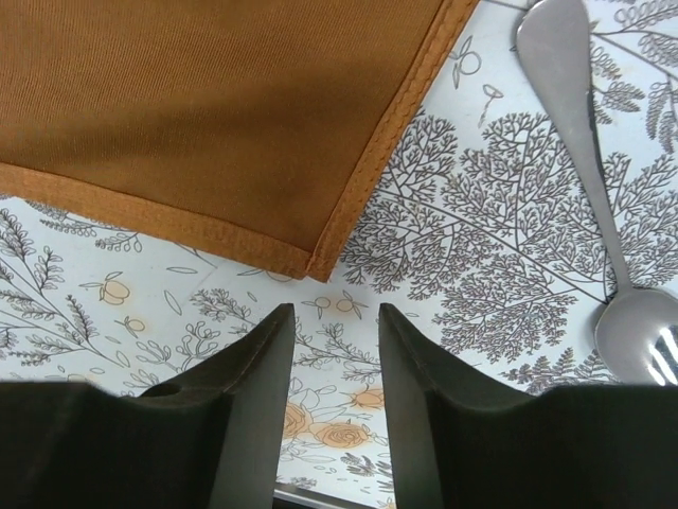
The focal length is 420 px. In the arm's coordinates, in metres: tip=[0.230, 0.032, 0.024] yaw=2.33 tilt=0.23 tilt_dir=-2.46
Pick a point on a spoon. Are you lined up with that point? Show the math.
Spoon: pixel (637, 331)
Going straight down, the gripper lands at: (335, 284)
Gap right in the picture ≈ 0.119 m
Gap up in the picture ≈ -0.015 m
Picture right, in the arm's axes = (cos(yaw), sin(yaw)) = (cos(2.33), sin(2.33)) = (-0.688, 0.725)
Picture up, in the arm's axes = (-sin(yaw), cos(yaw)) = (-0.725, -0.688)
Move = gap right × picture right + gap up × picture up = 0.119 × (-0.688, 0.725) + (-0.015) × (-0.725, -0.688) = (-0.071, 0.097) m
New position = tip + move = (0.230, 0.032) + (-0.071, 0.097) = (0.159, 0.129) m
Distance to move = √((-0.071)² + 0.097²) = 0.120 m
Lined up (within 0.02 m)? 0.120 ≥ 0.02, so no
